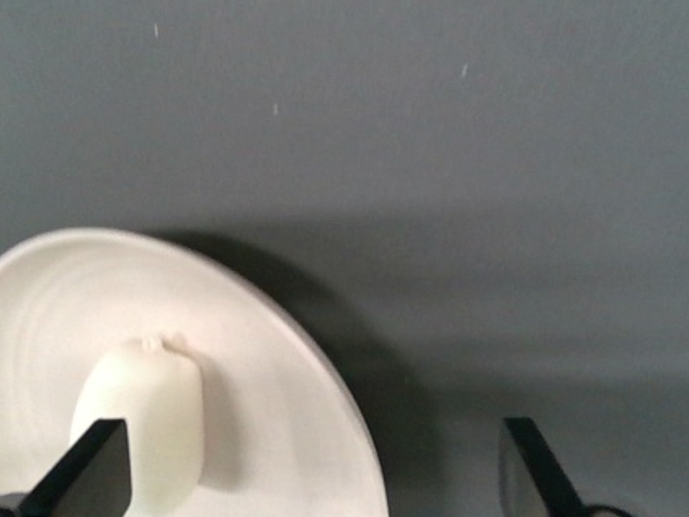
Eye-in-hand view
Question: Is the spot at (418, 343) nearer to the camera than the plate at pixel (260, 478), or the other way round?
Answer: The spot at (418, 343), I think.

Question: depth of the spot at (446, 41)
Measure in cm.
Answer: Around 19 centimetres.

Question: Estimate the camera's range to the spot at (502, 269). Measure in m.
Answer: Roughly 0.20 metres.

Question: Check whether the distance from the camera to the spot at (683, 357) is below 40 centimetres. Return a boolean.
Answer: true

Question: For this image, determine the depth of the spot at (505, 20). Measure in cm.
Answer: Depth: 18 centimetres.

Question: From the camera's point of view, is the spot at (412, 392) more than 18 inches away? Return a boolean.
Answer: false

